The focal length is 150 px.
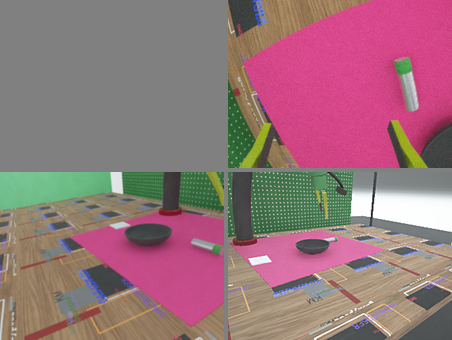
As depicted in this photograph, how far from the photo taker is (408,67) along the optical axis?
0.174 metres

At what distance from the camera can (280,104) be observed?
0.247m

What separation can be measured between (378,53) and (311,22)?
0.100 meters

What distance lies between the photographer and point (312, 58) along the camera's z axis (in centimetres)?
21.2

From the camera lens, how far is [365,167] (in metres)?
0.260

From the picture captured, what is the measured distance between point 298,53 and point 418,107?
183 mm

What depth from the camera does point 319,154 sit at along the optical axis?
0.881ft

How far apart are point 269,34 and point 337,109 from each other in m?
0.157

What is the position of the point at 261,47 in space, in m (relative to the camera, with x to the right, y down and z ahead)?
(-0.126, -0.062, 0.222)

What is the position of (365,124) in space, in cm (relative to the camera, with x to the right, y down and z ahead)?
(4.0, 6.2, 23.0)

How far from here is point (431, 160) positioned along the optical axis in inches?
8.74

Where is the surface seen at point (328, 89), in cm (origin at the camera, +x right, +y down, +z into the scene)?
(-1.7, 0.8, 22.3)

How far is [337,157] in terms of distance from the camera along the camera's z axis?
0.861ft

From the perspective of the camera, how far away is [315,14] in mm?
193

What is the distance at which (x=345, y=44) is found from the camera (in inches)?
7.83

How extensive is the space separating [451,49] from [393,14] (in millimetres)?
94
